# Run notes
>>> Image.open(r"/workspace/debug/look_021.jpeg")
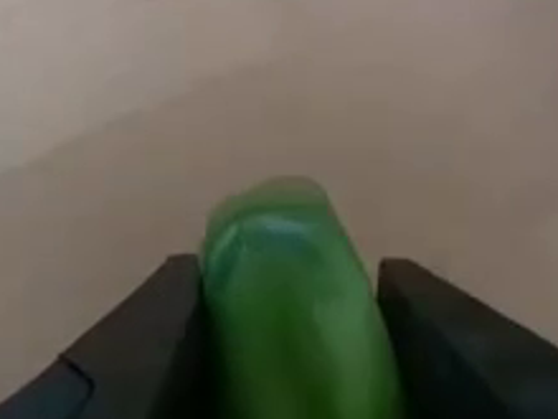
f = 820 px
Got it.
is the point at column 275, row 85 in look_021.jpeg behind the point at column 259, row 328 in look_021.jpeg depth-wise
yep
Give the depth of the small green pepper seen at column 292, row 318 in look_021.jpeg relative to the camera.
3.6 inches.
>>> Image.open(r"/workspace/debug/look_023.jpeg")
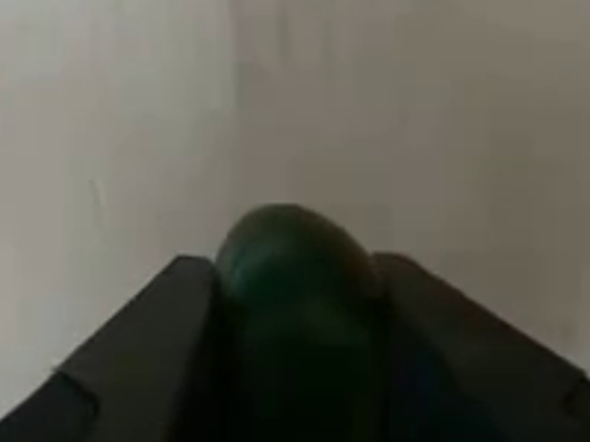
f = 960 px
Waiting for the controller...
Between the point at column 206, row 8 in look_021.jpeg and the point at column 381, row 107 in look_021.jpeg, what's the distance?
Around 1.4 inches, point to point.
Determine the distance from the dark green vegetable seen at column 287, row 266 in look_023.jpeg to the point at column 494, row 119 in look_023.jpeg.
Best guess: 2.0 inches.
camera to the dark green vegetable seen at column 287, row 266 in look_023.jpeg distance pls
3.7 inches or so.
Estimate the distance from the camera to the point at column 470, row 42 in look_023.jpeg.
I'd estimate 5.1 inches.
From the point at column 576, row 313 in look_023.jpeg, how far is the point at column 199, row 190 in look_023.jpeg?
Best guess: 2.2 inches.
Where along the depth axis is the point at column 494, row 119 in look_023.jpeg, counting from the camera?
Maybe 5.2 inches.
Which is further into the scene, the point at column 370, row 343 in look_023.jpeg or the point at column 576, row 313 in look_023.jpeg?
The point at column 576, row 313 in look_023.jpeg is the more distant one.
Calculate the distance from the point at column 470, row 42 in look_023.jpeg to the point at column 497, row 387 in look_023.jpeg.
That's roughly 2.5 inches.
